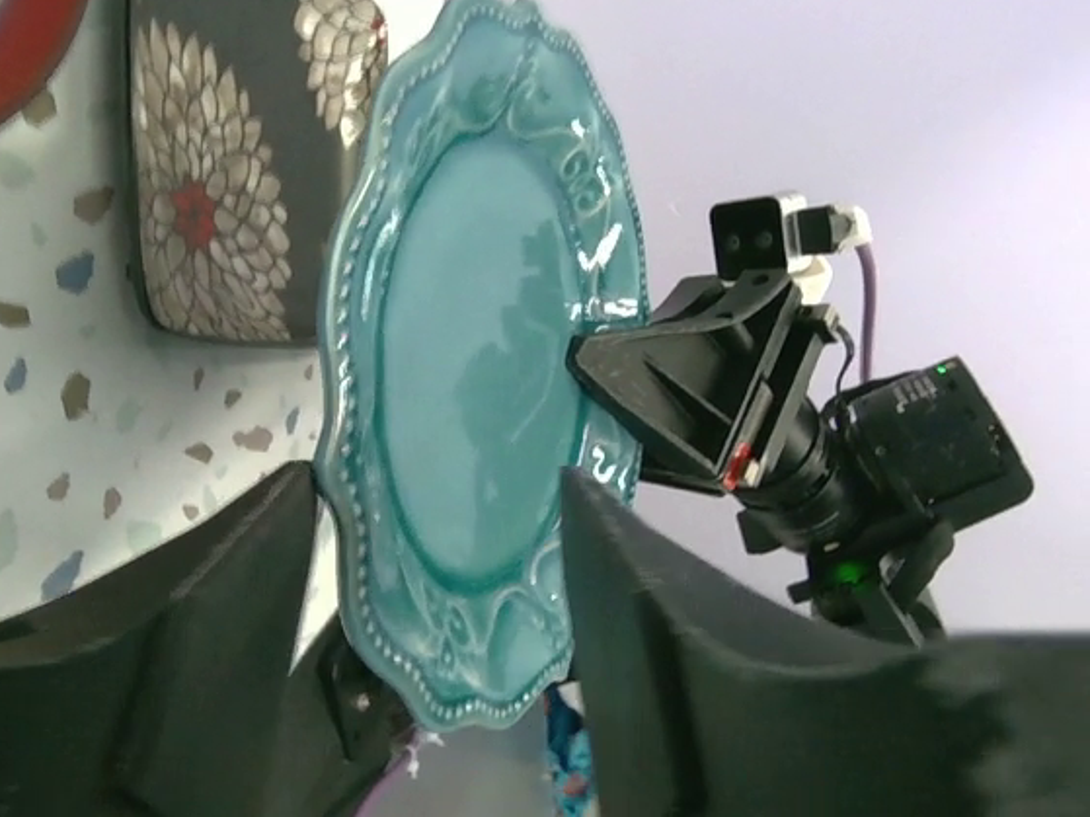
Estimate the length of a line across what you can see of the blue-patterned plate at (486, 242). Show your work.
True size ≈ 18.7 cm
Edge pixels: (460, 725), (501, 3)
Size in pixels = √((501 − 460)² + (725 − 3)²) = 723 px
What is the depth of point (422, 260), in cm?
20.1
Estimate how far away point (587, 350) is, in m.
0.274
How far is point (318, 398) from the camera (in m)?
0.411
